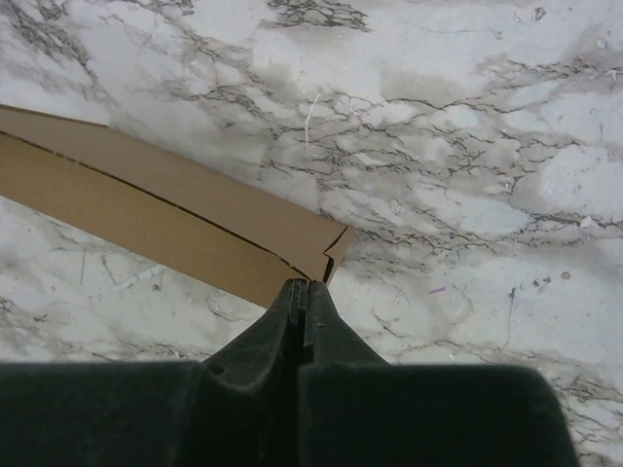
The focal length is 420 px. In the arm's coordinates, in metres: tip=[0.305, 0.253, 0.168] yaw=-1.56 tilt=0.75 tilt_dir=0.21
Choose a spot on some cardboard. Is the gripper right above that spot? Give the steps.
Cardboard: pixel (122, 189)
Where the gripper would land: (358, 232)
Gap right in the image ≈ -0.086 m
Gap up in the image ≈ 0.035 m
Image right, in the arm's axes = (cos(yaw), sin(yaw)) = (cos(-1.56), sin(-1.56)) = (0.011, -1.000)
Image up, in the arm's axes = (-sin(yaw), cos(yaw)) = (1.000, 0.011)
Move = gap right × image right + gap up × image up = -0.086 × (0.011, -1.000) + 0.035 × (1.000, 0.011) = (0.034, 0.086) m
Target = tip + move = (0.305, 0.253) + (0.034, 0.086) = (0.339, 0.339) m
Distance to move = √(0.034² + 0.086²) = 0.092 m
Lined up (within 0.02 m)? 0.092 ≥ 0.02, so no
